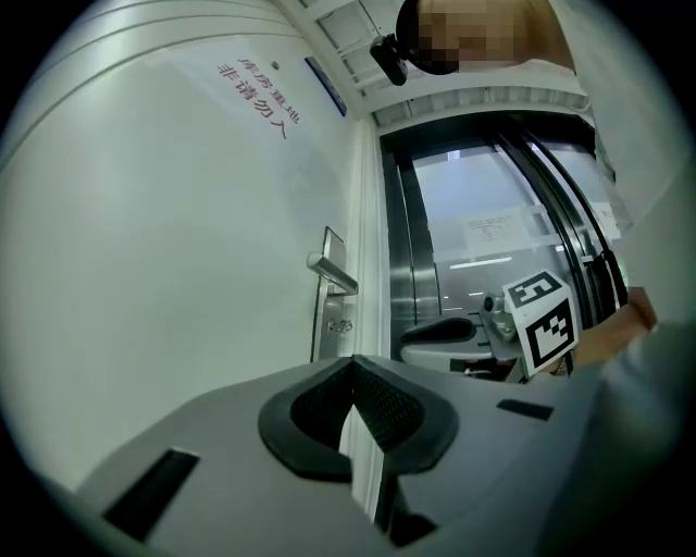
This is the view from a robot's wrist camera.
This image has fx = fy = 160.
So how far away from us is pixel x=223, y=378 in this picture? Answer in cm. About 12.8 cm.
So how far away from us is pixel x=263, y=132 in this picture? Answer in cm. About 19.8 cm.
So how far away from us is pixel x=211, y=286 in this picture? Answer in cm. About 13.7 cm.
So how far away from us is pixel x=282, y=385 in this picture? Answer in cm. About 6.4 cm.
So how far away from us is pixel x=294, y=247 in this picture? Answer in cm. About 24.9 cm.
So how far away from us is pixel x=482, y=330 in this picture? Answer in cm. About 15.2 cm.
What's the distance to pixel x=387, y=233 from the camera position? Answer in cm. About 70.5 cm.
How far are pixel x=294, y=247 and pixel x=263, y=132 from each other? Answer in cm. About 20.3 cm.
